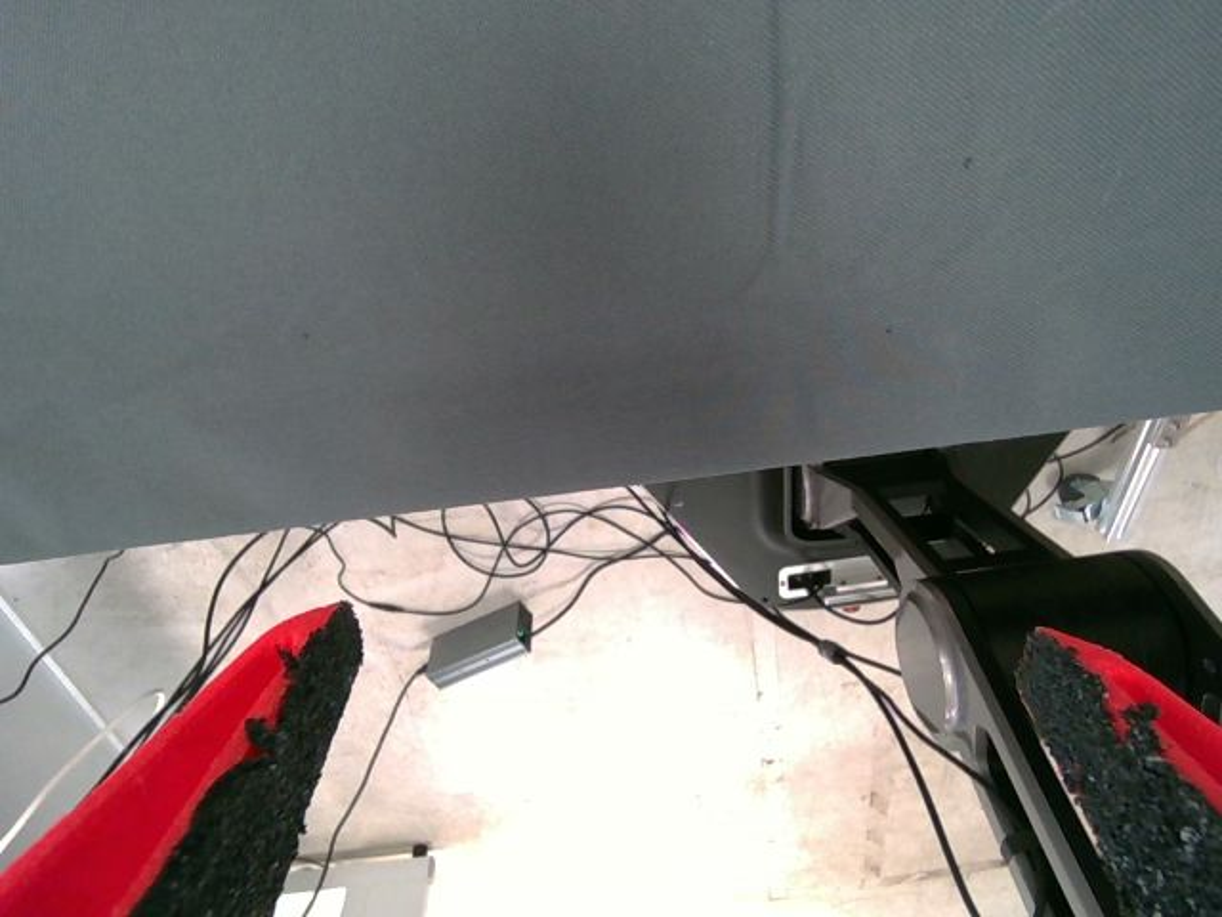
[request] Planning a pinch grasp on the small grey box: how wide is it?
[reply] About 0.1 m.
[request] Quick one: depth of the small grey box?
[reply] About 1.4 m.
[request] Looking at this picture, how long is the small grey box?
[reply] About 0.2 m.
